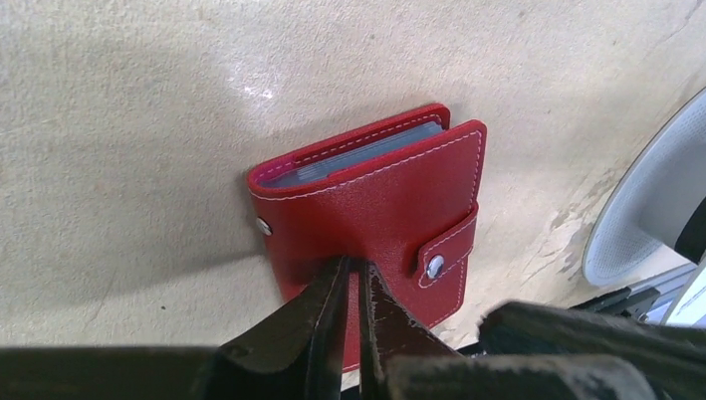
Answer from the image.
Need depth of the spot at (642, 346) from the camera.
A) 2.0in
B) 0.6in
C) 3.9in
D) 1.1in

C)

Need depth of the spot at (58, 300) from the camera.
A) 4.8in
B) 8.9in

A)

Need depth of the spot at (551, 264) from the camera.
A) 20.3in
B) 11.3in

B)

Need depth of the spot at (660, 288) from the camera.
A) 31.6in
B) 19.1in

B)

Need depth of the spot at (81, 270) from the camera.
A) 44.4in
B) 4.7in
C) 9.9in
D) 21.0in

B)

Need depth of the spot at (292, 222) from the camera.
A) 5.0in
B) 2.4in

A)

